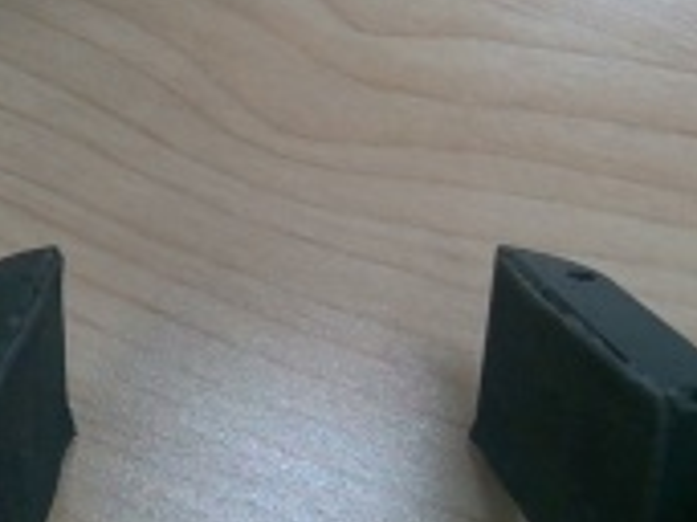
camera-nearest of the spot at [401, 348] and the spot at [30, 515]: the spot at [30, 515]
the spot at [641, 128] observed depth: 14.2 cm
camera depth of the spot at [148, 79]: 13.5 cm
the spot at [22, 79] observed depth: 13.2 cm
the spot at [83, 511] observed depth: 10.0 cm
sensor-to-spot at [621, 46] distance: 15.0 cm
